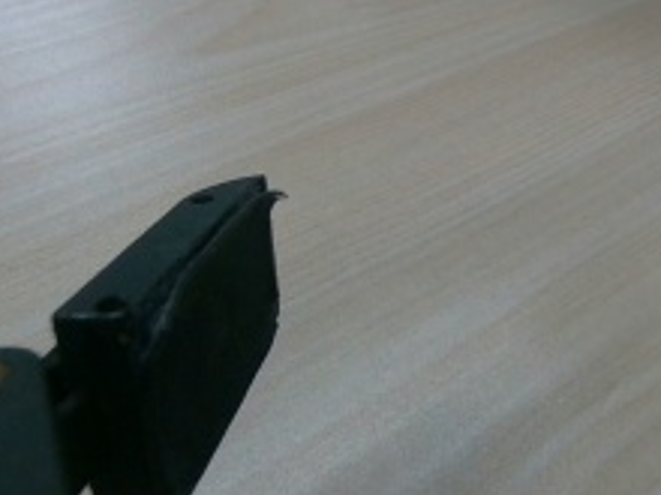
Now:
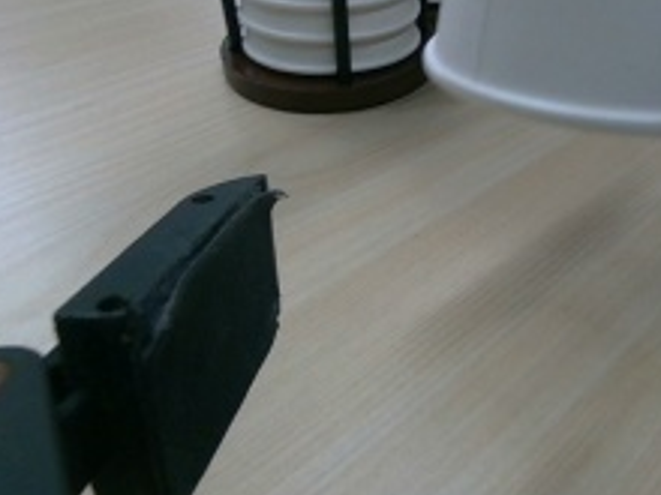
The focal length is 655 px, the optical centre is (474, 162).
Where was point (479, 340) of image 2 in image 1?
[607, 135]
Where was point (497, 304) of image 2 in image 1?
[624, 109]
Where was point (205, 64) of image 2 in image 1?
out of view
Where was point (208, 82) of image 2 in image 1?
out of view
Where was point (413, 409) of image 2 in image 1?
[546, 179]
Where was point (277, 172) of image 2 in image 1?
out of view
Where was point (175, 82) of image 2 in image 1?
out of view
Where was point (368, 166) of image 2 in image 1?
out of view
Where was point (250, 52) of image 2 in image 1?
out of view
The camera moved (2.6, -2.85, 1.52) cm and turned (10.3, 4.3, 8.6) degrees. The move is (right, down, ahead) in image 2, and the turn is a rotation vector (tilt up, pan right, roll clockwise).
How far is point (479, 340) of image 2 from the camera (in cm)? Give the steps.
In image 1: (607, 135)
Lens distortion: small
With the camera's turn undone = (607, 135) rotated by (-10.3, -4.3, -8.6) degrees = (561, 237)
Parallax in y = 237 - 340 = -103 px
Pixels from centre = 237 - 162 = 75 px
Depth = (focal length × move down - pixels from centre × move ahead) / parallax = (655 × (-2.85) - 75 × 1.52) / (-103) = (-1866.75 - 114) / (-103) = -1980.75 / (-103) = 19.2 cm
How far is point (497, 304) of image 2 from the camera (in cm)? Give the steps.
In image 1: (624, 109)
Lens distortion: small
With the camera's turn undone = (624, 109) rotated by (-10.3, -4.3, -8.6) degrees = (572, 209)
Parallax in y = 209 - 304 = -95 px
Pixels from centre = 209 - 162 = 47 px
Depth = (focal length × move down - pixels from centre × move ahead) / parallax = (655 × (-2.85) - 47 × 1.52) / (-95) = (-1866.75 - 71.44) / (-95) = -1938.19 / (-95) = 20.4 cm
